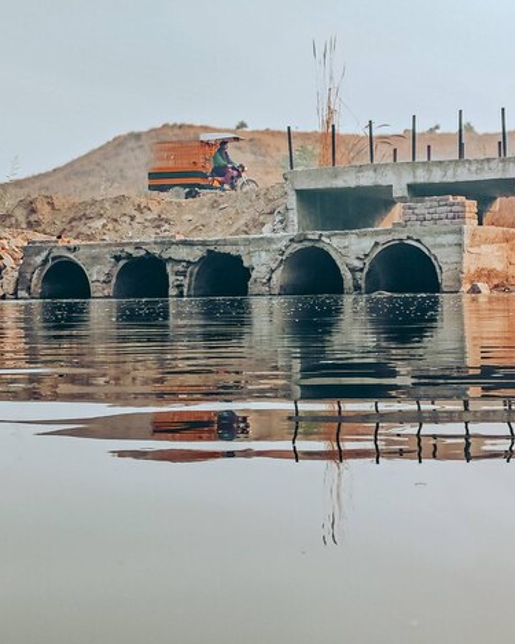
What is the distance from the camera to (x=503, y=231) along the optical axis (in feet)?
106

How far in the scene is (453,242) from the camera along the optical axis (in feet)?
101

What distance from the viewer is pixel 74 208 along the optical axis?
61647mm

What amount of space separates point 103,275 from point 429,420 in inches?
1264

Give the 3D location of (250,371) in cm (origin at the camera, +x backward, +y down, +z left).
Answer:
(-928, 38, 5)

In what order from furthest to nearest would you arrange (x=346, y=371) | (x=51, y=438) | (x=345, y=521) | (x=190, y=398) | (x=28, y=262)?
(x=28, y=262), (x=346, y=371), (x=190, y=398), (x=51, y=438), (x=345, y=521)

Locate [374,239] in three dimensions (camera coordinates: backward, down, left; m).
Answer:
(-32.60, -2.22, -3.14)

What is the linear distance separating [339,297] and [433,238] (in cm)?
300

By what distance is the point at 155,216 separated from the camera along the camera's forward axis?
5839cm

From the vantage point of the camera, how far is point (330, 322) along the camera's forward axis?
59.4 ft

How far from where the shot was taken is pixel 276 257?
113 feet

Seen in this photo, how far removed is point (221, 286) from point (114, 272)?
404 centimetres

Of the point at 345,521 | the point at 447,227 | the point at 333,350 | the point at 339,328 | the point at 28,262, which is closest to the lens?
the point at 345,521

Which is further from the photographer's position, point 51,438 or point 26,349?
point 26,349

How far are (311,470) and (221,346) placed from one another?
8.29 metres

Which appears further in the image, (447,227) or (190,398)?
(447,227)

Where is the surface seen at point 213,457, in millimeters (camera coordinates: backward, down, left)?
(-4894, 547, 177)

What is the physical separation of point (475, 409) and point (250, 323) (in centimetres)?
1222

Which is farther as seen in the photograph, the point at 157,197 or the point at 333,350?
the point at 157,197

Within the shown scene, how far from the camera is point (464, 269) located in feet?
99.8

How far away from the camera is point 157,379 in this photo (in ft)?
28.5

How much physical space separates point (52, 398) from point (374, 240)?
83.9ft

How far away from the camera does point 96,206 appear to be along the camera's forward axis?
6063 centimetres
